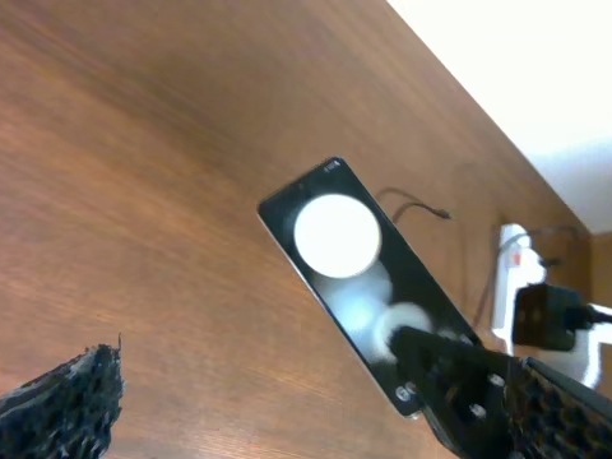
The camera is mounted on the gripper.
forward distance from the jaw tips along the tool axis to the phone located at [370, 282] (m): 0.153
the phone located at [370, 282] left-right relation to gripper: right
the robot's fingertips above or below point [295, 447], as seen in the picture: above
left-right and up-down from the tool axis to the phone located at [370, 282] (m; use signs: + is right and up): [0.031, -0.074]
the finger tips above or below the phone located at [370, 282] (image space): below
